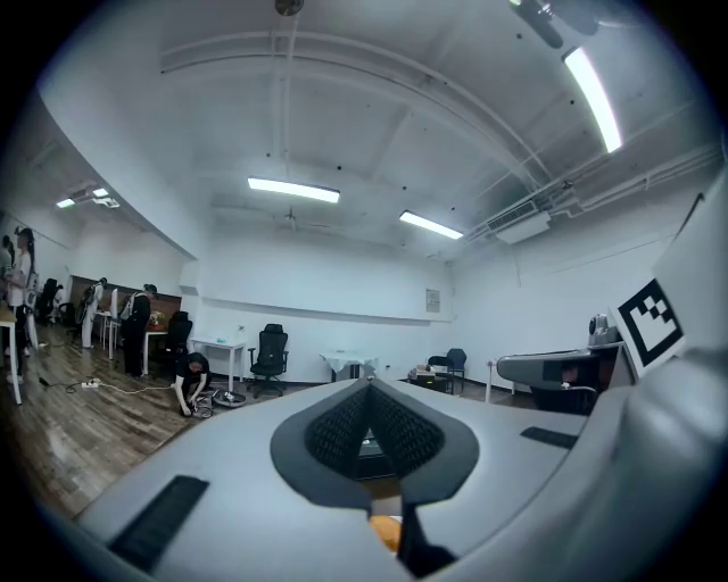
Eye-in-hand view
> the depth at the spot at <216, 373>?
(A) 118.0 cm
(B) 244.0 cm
(B)
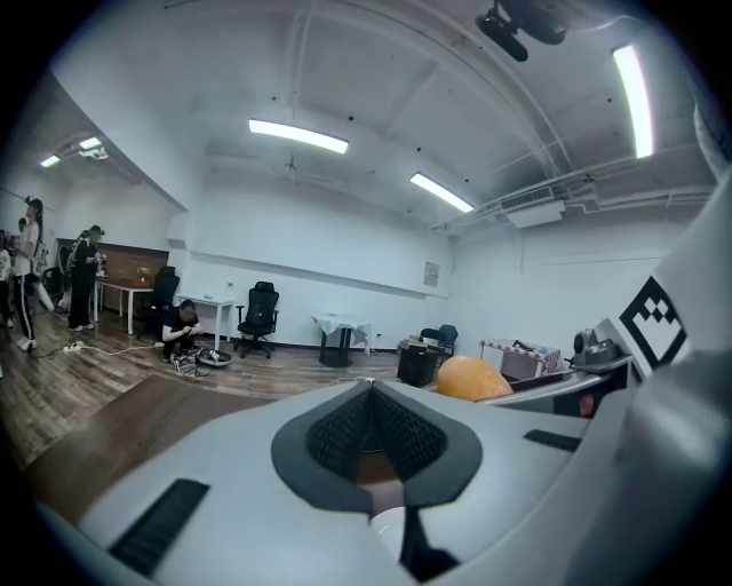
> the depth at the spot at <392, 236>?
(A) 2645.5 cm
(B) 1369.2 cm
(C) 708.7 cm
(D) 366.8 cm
(D)
